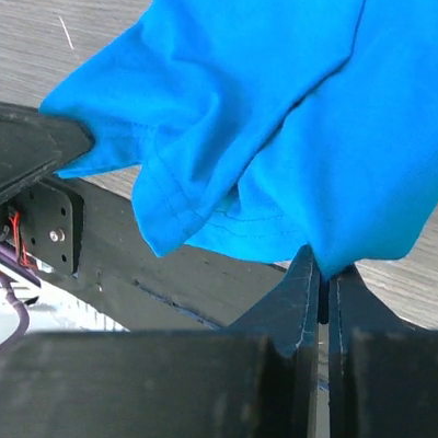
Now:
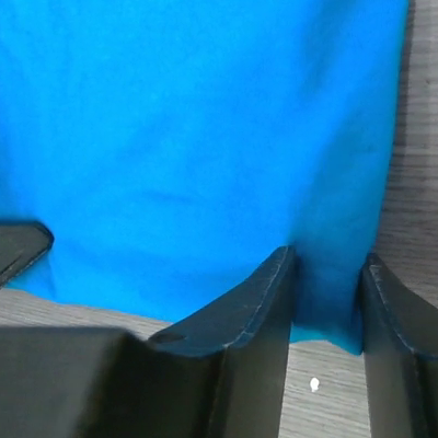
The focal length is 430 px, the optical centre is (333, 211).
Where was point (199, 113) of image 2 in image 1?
out of view
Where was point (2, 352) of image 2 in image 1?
on the gripper
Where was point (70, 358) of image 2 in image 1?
on the gripper
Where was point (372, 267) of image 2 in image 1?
on the gripper
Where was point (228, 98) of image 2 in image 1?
out of view
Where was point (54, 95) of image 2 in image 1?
out of view
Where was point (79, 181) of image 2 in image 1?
out of view
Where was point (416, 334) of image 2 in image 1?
on the gripper
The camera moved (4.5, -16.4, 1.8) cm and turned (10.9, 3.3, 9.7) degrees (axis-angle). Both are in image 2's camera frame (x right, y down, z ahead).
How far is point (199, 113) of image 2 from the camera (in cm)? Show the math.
In image 1: out of view, so can't triangulate
Estimated depth: about 16.3 cm
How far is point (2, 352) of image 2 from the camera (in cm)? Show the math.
In image 1: it moves with the camera, so can't triangulate
Estimated depth: about 3.3 cm
